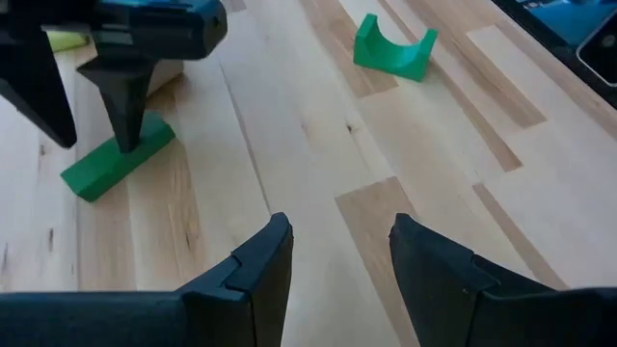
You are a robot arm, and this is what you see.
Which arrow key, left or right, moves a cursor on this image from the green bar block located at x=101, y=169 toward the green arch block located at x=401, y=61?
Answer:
right
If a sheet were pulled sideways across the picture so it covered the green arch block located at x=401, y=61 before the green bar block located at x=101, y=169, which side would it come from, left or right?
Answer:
right
